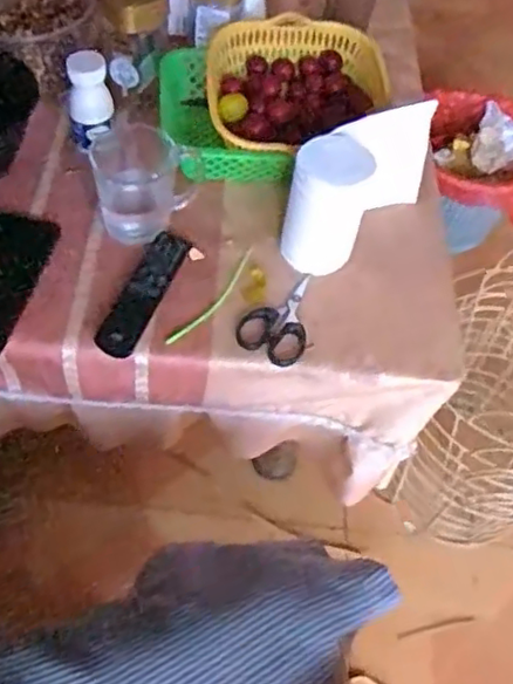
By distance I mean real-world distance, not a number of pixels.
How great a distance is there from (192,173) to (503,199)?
0.61m

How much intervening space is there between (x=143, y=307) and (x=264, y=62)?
1.164 ft

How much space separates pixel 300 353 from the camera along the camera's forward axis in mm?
673

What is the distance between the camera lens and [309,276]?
721mm

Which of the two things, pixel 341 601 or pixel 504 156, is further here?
pixel 504 156

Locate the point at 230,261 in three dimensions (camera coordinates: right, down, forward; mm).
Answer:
(-27, -84, 721)

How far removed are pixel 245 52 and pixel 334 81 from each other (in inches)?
4.33

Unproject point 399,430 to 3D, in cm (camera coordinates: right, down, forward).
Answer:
(13.9, 8.3, 71.5)

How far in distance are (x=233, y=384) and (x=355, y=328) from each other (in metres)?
0.13

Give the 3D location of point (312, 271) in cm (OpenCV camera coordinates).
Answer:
(5.6, -7.5, 72.6)

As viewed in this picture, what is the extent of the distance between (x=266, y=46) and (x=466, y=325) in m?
0.47

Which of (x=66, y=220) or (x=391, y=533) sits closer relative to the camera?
(x=66, y=220)

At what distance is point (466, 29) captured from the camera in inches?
70.96

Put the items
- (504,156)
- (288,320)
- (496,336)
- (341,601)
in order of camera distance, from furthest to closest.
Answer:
(504,156) → (496,336) → (288,320) → (341,601)

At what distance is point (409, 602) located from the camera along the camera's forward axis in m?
1.00

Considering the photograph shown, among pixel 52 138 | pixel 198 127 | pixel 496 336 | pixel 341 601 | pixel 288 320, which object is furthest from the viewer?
pixel 496 336

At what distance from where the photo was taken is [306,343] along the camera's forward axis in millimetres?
678

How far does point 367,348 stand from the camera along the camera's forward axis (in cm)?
68.0

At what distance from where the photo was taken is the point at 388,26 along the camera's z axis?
999 millimetres

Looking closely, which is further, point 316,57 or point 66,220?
point 316,57

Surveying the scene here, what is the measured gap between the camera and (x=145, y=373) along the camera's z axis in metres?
0.67

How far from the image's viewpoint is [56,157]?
2.498ft

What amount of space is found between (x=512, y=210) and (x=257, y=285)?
673 millimetres
